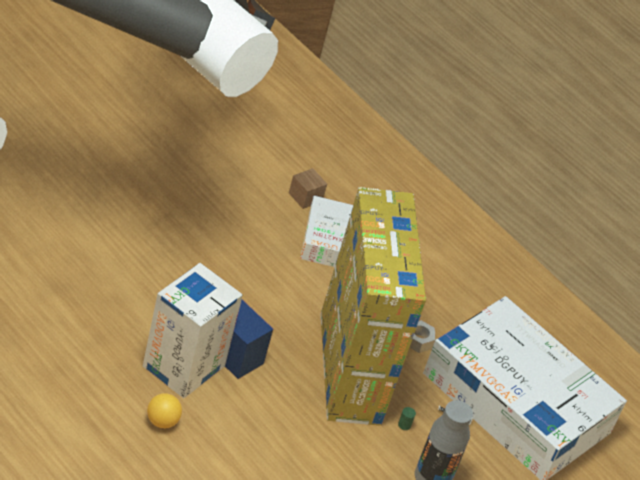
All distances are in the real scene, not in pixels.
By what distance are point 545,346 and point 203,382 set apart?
1.302ft

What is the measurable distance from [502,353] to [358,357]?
0.205 m

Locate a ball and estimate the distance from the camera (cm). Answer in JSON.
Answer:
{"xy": [164, 410], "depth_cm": 195.2}

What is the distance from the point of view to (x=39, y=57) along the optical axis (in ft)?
7.757

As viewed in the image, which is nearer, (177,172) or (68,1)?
(68,1)

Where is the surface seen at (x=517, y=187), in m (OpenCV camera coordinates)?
(0.389, -0.103, 3.588)

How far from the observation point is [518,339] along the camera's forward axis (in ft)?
6.878

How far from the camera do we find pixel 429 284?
2.216 metres

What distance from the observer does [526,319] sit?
2122 mm

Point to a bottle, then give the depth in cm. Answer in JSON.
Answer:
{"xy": [445, 443], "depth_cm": 193.6}

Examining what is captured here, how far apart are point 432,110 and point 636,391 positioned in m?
1.611

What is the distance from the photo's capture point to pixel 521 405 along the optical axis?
6.645 ft

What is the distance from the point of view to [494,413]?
80.54 inches

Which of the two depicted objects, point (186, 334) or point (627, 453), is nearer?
point (186, 334)

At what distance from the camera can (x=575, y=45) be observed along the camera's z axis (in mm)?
3956

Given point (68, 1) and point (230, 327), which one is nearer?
point (68, 1)

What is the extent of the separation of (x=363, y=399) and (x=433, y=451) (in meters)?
0.105

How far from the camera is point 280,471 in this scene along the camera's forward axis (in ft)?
6.459

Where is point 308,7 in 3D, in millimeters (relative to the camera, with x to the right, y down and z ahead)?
(-23, -459, 3596)
